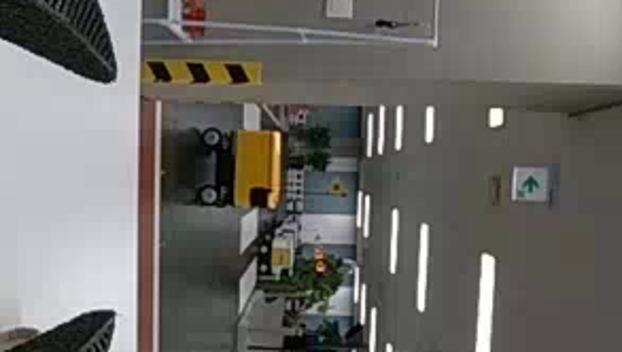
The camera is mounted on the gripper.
far object the spot at column 156, row 213 vs the spot at column 440, row 240: spot at column 440, row 240
the spot at column 584, row 58 distance from the spot at column 287, row 85 (metres): 1.4
distance camera to the spot at column 287, row 85 (metres): 2.4
less depth (the spot at column 400, row 54 vs the spot at column 502, row 244): spot at column 400, row 54
the spot at column 156, row 213 to the spot at column 502, row 244 straight line (metres): 2.9
